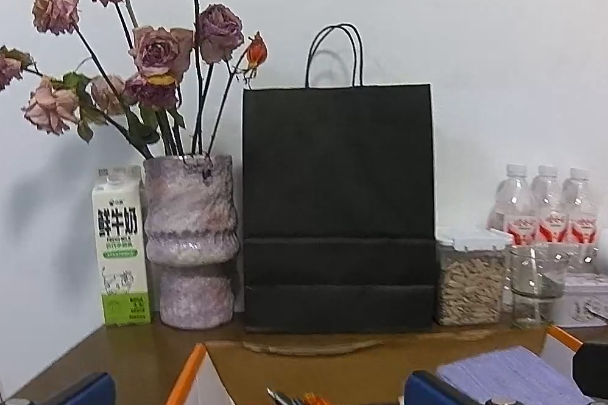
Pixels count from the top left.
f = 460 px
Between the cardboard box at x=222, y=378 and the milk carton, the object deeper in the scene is the milk carton.
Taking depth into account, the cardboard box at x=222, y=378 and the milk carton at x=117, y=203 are 35 centimeters apart.
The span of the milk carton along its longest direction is 24 centimeters.
